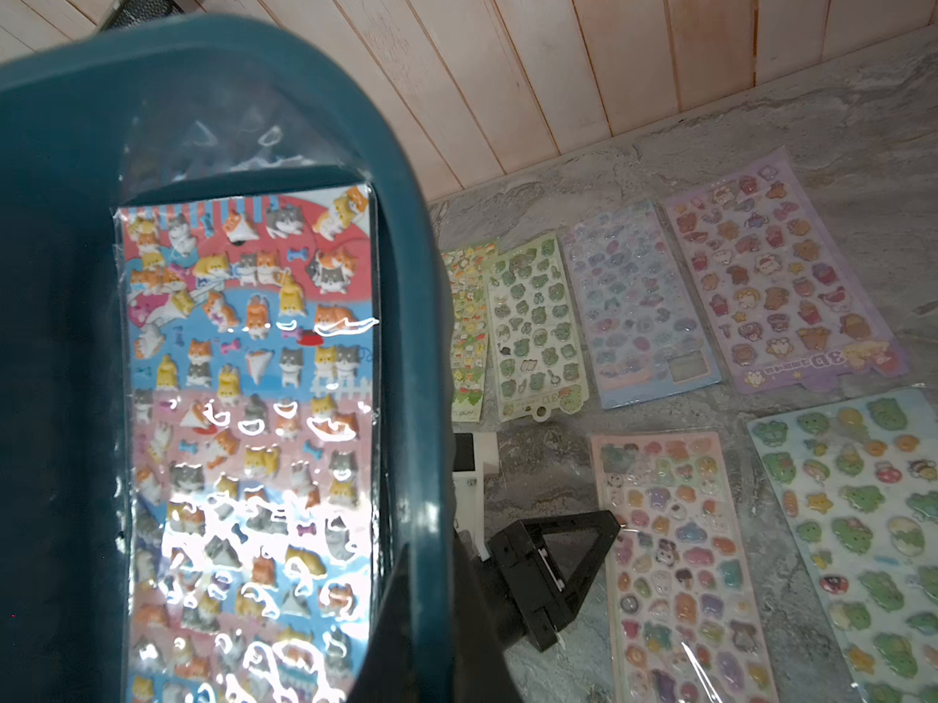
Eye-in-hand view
Prompt: Okay, and how long is the top sheet @ (797, 324)? Give it in centimeters.
Response: around 19.7 cm

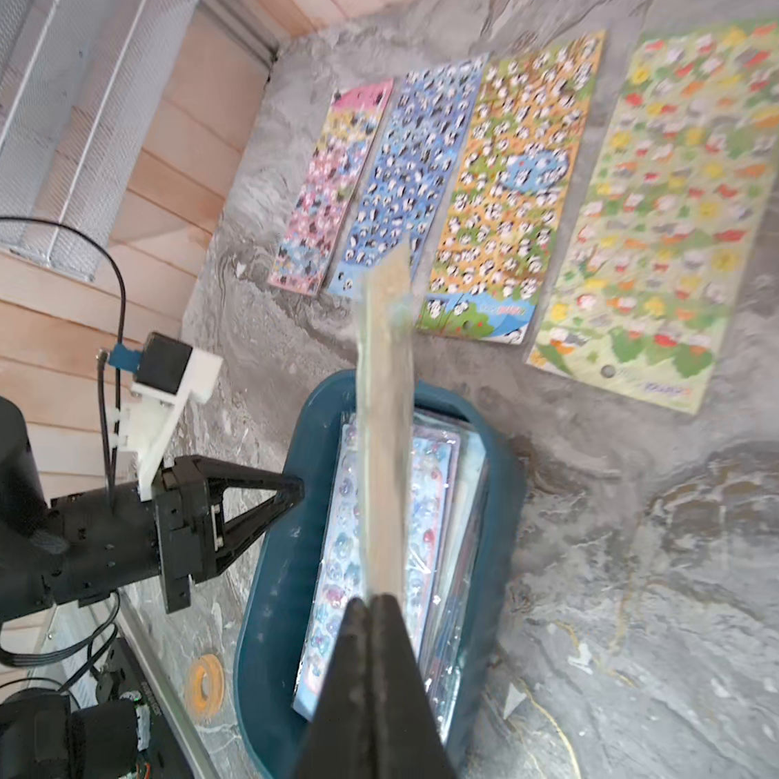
Prompt: Okay, and how long is the green sticker sheet @ (639, 314)? Give it in centimeters.
Response: around 21.9 cm

